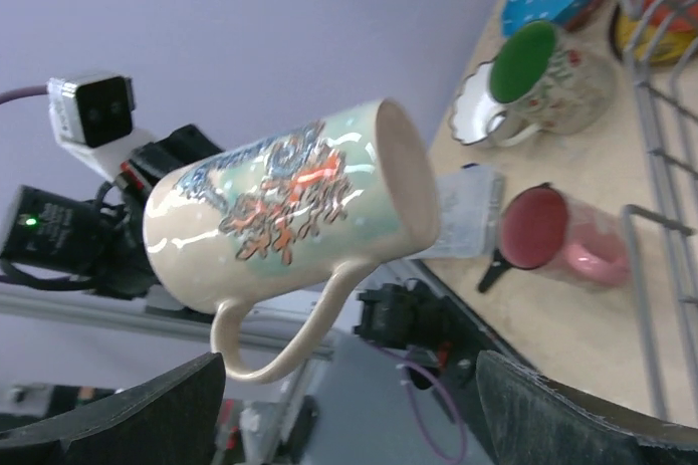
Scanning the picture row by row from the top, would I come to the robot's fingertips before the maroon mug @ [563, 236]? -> no
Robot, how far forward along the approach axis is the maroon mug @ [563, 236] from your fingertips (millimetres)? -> 219 millimetres
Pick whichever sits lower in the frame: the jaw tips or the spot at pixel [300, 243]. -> the jaw tips
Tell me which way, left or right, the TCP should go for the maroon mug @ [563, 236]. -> right
